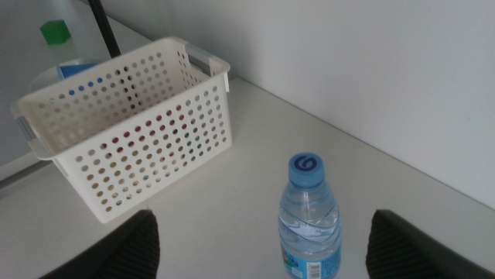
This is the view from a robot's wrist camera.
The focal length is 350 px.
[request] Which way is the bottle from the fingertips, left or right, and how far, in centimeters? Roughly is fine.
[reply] With respect to the gripper tips, the lateral displacement of the bottle is 5 cm right.
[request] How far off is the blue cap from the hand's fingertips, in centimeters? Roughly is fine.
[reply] Measured from the fingertips, the blue cap is 19 cm away.
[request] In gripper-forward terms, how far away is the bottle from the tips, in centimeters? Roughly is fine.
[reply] The forward distance from the fingertips along the approach axis to the bottle is 18 cm.
